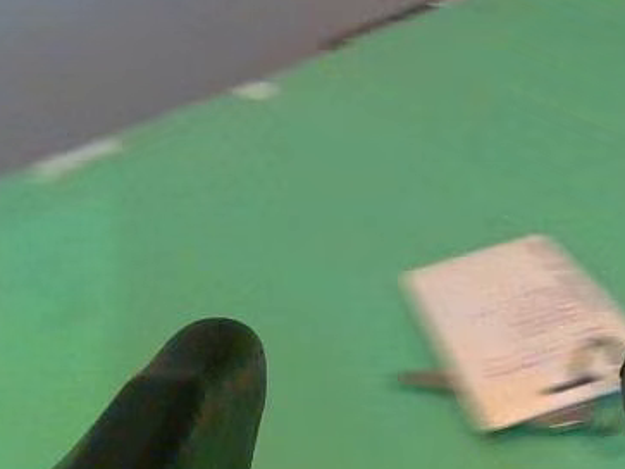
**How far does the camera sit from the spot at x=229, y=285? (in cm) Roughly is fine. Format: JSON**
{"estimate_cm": 29}

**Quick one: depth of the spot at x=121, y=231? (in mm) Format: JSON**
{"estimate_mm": 351}

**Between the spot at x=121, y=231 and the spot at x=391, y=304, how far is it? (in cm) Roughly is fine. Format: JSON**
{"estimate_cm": 16}

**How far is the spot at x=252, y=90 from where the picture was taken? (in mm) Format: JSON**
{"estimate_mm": 461}

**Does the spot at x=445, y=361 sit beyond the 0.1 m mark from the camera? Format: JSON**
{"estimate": true}

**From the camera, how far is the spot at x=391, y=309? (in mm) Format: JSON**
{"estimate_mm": 245}

